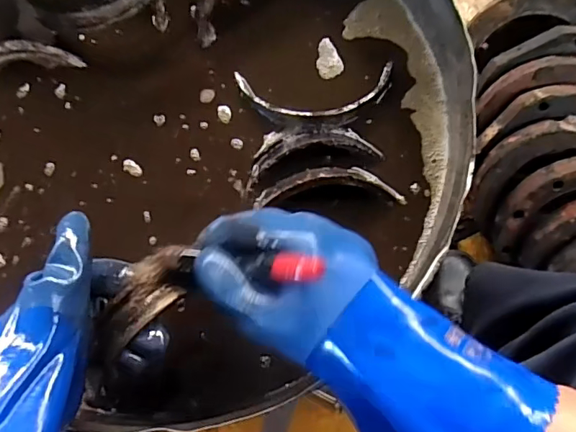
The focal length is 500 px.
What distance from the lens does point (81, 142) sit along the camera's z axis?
51.1 cm

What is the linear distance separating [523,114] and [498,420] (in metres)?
0.55

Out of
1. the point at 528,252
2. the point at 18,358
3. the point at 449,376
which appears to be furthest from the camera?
the point at 528,252

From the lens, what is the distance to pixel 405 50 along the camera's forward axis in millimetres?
532

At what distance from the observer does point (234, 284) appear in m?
0.32

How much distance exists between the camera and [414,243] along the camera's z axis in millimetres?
476

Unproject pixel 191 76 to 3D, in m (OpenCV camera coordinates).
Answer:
(-0.103, -0.148, 0.527)

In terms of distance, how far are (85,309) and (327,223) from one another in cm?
18.4

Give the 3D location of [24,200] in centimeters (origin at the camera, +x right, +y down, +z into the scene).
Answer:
(-26.3, -1.5, 49.7)

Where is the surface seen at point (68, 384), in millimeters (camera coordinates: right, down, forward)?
(-144, 110, 326)

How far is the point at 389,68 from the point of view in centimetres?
52.2

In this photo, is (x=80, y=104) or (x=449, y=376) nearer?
(x=449, y=376)

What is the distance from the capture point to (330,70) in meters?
0.52

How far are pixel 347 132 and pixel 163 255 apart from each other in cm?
22.1

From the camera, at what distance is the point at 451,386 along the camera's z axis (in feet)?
0.90

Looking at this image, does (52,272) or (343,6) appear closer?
(52,272)

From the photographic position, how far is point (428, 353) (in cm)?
28.2

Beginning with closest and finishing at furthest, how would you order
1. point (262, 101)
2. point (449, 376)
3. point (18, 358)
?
1. point (449, 376)
2. point (18, 358)
3. point (262, 101)

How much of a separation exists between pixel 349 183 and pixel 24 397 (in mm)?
308

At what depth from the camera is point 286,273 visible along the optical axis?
0.27 meters

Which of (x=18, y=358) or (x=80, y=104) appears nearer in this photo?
(x=18, y=358)

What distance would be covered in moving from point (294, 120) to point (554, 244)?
0.42m

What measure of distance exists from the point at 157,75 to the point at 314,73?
0.548ft
